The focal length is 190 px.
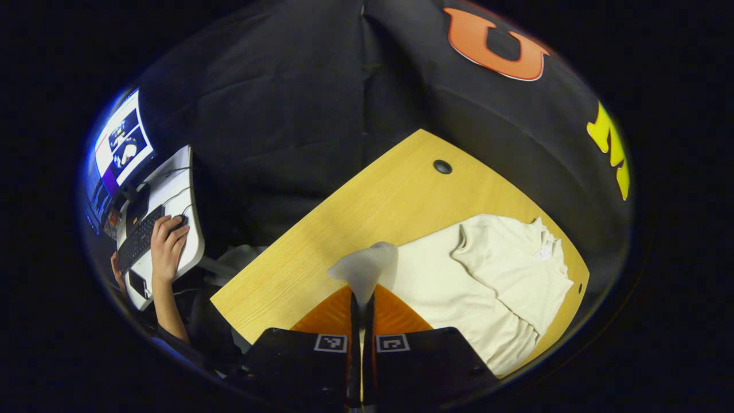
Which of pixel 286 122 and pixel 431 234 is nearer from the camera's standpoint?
pixel 431 234

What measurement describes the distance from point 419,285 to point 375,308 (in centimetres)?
20.2

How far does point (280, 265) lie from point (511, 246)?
474mm

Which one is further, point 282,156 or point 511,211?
point 282,156

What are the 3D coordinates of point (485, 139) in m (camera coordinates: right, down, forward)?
(0.336, -0.233, 0.398)

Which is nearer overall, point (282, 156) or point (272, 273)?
point (272, 273)

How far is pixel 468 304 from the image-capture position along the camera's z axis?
0.800ft

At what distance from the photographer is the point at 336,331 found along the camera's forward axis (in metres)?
0.076

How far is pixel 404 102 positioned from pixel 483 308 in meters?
0.651

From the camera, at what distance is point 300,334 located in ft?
0.208

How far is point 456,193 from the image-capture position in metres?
0.406

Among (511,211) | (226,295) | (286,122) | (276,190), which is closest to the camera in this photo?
(226,295)

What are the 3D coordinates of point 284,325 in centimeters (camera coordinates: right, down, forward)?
(-13.2, 20.7, 22.2)

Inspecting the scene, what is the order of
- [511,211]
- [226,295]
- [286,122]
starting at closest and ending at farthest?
[226,295], [511,211], [286,122]

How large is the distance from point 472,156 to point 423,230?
0.367 metres

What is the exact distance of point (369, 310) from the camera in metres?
0.103

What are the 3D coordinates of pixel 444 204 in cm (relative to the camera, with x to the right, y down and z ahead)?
(17.6, -2.1, 38.5)

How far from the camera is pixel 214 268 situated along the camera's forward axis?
792 millimetres

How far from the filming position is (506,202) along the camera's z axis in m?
0.399

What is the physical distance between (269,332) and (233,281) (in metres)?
0.287

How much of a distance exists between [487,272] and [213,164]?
0.982 meters

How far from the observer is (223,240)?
86.4 cm

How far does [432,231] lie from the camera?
0.345 metres
